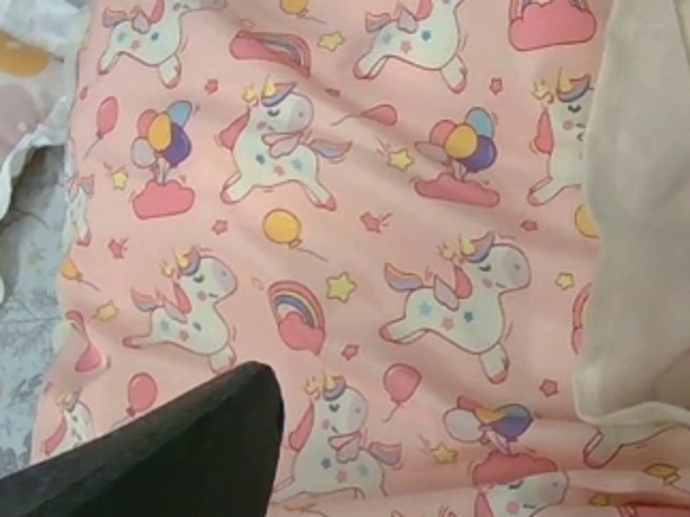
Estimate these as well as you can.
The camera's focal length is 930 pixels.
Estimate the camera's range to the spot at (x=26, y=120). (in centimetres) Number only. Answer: 74.6
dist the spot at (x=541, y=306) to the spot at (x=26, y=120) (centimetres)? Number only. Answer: 53.2
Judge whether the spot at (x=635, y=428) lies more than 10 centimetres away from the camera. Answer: Yes
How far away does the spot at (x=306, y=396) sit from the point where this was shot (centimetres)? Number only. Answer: 36.4
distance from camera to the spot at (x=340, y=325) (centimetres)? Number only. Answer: 35.8
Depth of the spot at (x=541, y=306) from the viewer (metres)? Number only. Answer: 0.320
